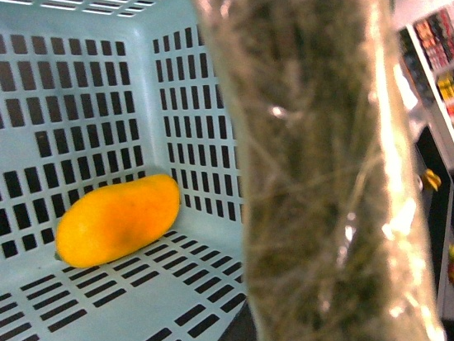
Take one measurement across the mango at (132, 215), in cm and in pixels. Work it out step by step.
Physical size ≈ 11.2 cm
Edges: (55, 240), (180, 201)
Size in the image = √((180 - 55)² + (240 - 201)²) = 131 px
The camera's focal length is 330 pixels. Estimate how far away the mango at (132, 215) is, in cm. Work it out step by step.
Depth = focal length × physical size / size in the image = 330 × 11.2 / 131 = 28.2 cm
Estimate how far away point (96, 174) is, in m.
0.310
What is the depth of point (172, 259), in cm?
30.3
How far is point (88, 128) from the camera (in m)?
0.303
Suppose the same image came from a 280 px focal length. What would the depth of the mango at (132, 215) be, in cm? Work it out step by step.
Depth = focal length × physical size / size in the image = 280 × 11.2 / 131 = 23.9 cm
